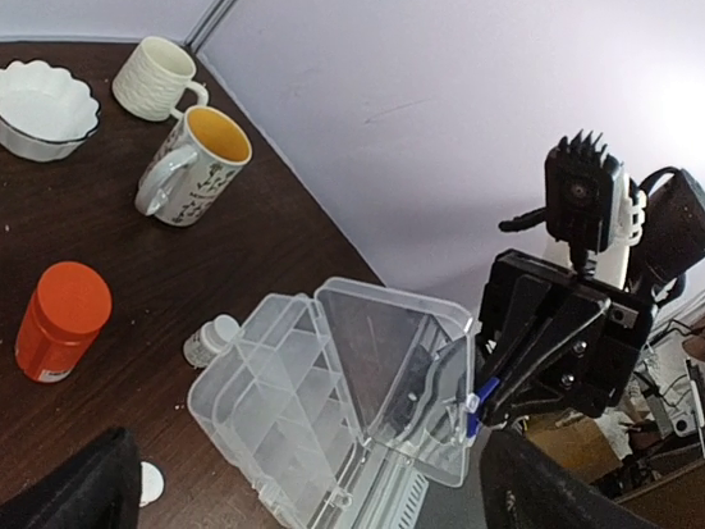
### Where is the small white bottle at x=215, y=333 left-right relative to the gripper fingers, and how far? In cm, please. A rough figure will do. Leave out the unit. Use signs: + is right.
-9

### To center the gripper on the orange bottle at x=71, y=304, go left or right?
left

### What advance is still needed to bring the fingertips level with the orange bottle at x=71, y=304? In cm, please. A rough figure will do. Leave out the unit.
14

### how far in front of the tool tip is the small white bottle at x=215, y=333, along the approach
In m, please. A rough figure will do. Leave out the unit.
0.24

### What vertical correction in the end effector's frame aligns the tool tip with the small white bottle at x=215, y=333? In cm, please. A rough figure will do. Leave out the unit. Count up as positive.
-15

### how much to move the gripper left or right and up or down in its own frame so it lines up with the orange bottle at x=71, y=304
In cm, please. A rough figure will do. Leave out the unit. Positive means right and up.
-15, -5

